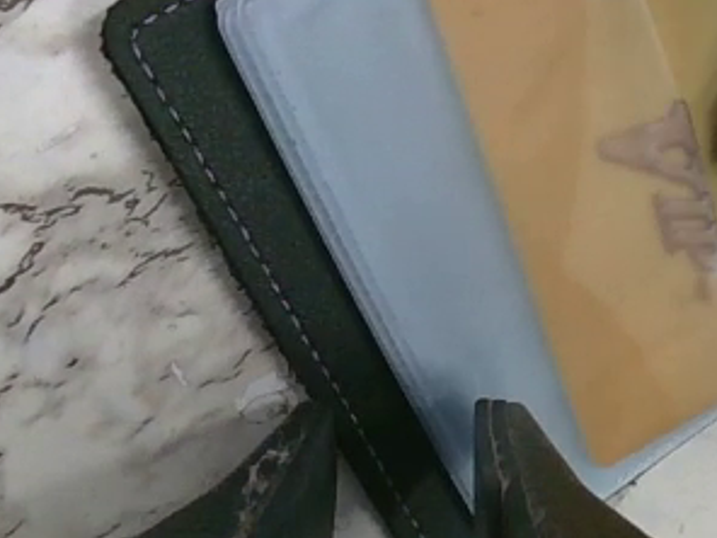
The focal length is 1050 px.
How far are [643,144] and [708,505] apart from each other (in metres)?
0.07

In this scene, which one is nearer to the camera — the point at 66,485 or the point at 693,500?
the point at 66,485

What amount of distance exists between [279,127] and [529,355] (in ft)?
0.17

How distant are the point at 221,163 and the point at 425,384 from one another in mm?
43

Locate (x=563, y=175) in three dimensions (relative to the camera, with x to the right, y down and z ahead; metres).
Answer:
(0.030, -0.013, 0.150)

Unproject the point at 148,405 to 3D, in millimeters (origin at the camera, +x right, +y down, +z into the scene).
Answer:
(-28, 18, 144)

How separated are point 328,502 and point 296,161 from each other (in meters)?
0.04

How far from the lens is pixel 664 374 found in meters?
0.16

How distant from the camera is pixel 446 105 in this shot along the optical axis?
0.14 meters

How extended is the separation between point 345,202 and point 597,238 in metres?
0.04

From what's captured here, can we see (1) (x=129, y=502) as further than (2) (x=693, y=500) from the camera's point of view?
No

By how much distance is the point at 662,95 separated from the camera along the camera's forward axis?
151 mm

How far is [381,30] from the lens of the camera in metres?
0.14

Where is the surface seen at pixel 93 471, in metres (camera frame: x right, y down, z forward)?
(-0.035, 0.027, 0.142)

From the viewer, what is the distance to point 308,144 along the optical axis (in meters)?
0.14

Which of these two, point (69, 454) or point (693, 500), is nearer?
point (69, 454)

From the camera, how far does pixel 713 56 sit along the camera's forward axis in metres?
0.15

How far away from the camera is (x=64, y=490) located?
0.464ft

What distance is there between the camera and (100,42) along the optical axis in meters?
0.13

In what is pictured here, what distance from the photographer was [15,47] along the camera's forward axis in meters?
0.13

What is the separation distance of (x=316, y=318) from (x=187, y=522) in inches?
1.95
